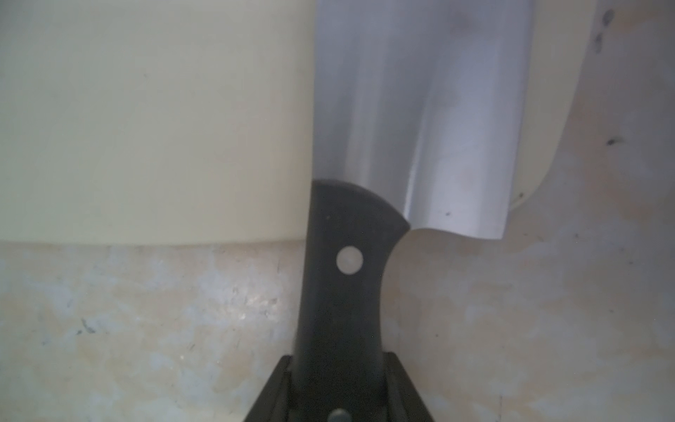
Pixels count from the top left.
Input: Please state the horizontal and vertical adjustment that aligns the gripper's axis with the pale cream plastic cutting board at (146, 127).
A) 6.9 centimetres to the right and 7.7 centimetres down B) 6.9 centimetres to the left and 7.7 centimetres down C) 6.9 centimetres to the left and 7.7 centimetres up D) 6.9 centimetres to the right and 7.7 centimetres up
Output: C) 6.9 centimetres to the left and 7.7 centimetres up
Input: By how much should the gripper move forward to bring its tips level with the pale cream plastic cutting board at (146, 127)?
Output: 2.6 centimetres
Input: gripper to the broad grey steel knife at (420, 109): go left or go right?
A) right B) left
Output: A) right
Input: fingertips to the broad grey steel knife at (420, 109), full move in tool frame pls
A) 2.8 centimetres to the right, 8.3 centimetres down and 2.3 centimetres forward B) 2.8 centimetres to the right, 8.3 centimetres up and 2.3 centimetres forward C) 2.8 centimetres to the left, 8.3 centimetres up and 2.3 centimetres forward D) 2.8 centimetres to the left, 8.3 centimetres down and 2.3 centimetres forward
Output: B) 2.8 centimetres to the right, 8.3 centimetres up and 2.3 centimetres forward
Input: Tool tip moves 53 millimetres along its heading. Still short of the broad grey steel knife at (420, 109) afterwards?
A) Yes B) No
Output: B) No
